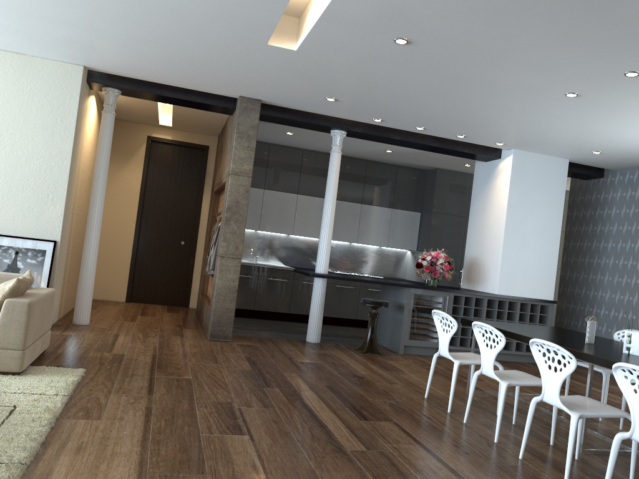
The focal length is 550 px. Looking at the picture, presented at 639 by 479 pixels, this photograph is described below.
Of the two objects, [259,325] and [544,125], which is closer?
[544,125]

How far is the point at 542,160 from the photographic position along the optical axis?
7.91m

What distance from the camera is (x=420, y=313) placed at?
24.5 ft

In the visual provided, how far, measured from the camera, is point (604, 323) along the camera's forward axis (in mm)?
8154

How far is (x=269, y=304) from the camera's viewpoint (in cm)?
917

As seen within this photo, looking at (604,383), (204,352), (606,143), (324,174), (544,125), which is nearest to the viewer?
(604,383)

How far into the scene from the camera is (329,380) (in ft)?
17.6

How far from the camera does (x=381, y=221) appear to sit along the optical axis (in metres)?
10.1

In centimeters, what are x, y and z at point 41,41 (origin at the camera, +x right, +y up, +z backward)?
(-282, 201, -561)

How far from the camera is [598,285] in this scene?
8.37 meters

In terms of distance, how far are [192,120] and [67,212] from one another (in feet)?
9.04

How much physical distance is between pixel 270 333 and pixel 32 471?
520 cm

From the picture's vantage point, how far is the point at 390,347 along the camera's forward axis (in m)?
7.69

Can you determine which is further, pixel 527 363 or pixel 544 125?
pixel 527 363

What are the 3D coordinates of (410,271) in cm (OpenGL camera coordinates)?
(173, -61, -1048)

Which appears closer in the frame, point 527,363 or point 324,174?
point 527,363

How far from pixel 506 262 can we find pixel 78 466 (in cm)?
635

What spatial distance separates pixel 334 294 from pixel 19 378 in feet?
19.5

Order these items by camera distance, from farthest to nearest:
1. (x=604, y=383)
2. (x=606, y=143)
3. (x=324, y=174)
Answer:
(x=324, y=174)
(x=606, y=143)
(x=604, y=383)

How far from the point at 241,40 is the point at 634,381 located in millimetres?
4528

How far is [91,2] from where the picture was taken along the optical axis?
4.47 meters

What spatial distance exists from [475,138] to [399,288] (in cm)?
228

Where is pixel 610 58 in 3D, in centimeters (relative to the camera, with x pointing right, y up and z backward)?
(228, 142, -433)
